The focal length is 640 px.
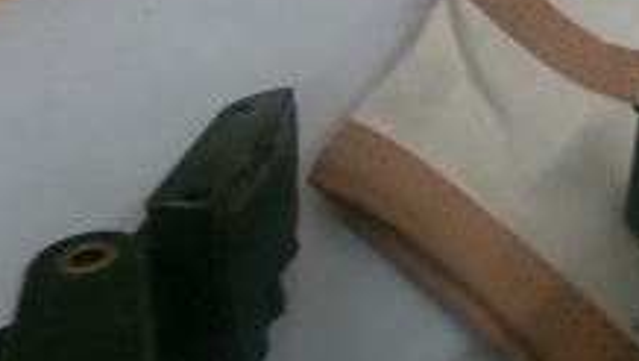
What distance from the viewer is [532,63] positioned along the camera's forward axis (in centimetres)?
11.1

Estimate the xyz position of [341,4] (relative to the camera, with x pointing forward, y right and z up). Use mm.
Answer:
(126, 5, 35)

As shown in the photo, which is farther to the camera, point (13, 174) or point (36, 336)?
point (13, 174)

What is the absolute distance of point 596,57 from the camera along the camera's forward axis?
11.0 centimetres

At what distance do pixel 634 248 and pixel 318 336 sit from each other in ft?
0.171

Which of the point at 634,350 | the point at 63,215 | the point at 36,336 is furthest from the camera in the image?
the point at 63,215

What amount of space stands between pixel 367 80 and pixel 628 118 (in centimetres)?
4.8

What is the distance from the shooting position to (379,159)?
0.102 metres

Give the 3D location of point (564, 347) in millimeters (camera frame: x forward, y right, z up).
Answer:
(92, 36, -25)

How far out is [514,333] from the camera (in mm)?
95

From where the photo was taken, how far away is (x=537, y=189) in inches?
4.08

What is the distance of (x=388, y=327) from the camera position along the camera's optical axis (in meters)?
0.100

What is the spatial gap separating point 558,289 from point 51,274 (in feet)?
0.226

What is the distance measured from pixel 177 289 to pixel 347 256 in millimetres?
39

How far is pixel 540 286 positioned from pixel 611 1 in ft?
0.196

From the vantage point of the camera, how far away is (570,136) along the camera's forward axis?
10.6 centimetres

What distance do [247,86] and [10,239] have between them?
47 millimetres

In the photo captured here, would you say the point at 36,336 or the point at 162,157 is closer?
the point at 36,336

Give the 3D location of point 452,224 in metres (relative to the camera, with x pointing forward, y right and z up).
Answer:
(0.100, 0.021, -0.007)

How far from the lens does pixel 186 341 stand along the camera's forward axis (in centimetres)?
7.4

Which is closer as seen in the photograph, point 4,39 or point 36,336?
point 36,336

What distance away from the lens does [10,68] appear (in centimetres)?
13.2

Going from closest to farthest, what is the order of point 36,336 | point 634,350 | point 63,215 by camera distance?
point 36,336, point 634,350, point 63,215
